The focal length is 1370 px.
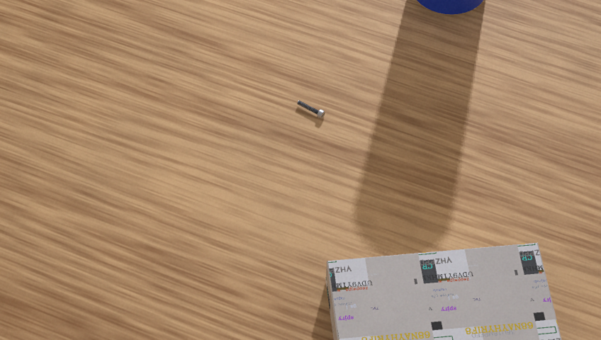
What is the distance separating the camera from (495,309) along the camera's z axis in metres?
0.773

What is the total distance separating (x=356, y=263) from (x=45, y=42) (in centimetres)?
27.7

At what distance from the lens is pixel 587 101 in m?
0.892

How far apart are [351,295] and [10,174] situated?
0.764 feet

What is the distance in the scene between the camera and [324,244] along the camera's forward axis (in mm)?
826

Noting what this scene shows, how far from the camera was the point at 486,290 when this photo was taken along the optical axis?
78.0 cm

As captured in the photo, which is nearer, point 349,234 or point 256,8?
point 349,234

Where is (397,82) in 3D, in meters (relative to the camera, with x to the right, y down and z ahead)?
(0.064, -0.057, 0.899)

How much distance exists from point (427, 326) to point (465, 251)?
0.056m

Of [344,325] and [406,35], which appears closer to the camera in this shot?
[344,325]

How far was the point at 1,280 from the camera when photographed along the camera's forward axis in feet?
2.656

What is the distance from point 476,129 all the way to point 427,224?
81mm

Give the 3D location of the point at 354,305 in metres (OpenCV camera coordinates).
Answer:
(0.031, 0.077, 0.774)

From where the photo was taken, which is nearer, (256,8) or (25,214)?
(25,214)

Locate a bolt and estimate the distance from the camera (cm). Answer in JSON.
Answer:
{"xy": [318, 112], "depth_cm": 87.8}

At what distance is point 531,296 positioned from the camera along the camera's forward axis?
77.8 centimetres

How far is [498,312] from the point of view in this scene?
0.772 m

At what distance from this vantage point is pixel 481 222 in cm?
83.6
